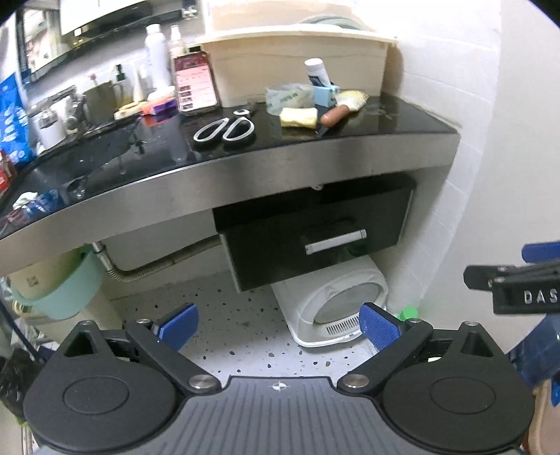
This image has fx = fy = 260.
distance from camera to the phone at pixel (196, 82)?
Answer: Depth: 17.3 inches.
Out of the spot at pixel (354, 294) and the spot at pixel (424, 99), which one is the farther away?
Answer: The spot at pixel (354, 294) is further away.
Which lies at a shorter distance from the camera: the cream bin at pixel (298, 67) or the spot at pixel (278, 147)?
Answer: The spot at pixel (278, 147) sits closer.
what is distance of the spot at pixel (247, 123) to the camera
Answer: I'd say 14.1 inches.
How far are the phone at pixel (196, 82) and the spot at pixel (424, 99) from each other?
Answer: I get 19.4 inches.
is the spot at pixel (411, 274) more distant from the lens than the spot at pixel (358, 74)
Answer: Yes
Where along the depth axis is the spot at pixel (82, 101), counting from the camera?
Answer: I'd say 18.4 inches.
